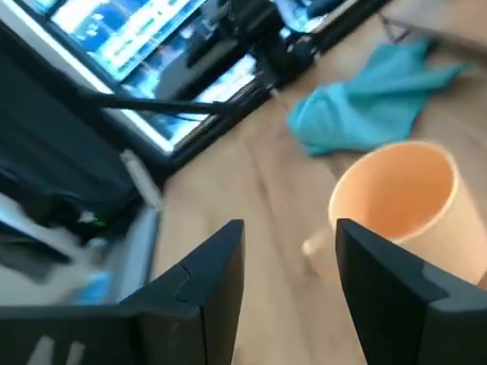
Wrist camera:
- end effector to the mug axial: 13.6 cm
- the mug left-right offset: right 10.1 cm
